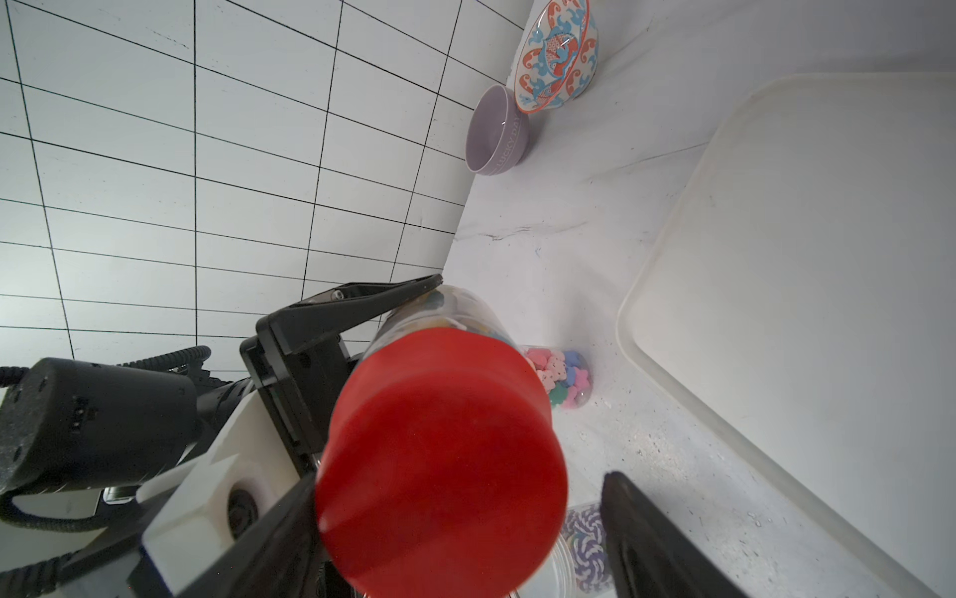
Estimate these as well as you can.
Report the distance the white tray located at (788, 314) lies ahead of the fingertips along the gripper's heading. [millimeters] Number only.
131
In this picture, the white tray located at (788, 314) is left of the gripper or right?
right
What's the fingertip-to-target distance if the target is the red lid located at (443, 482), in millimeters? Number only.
21
